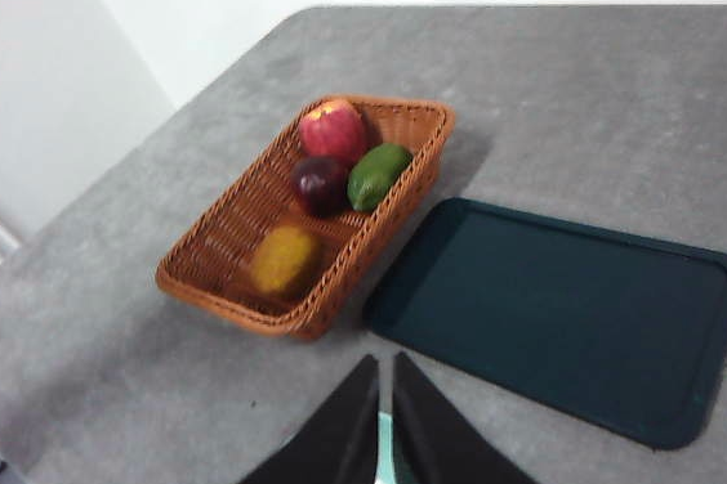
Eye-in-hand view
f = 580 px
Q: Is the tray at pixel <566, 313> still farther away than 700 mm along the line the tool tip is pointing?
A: nope
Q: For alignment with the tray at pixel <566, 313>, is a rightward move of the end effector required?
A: yep
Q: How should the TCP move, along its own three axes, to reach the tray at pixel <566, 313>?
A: right by 139 mm; down by 144 mm; forward by 286 mm
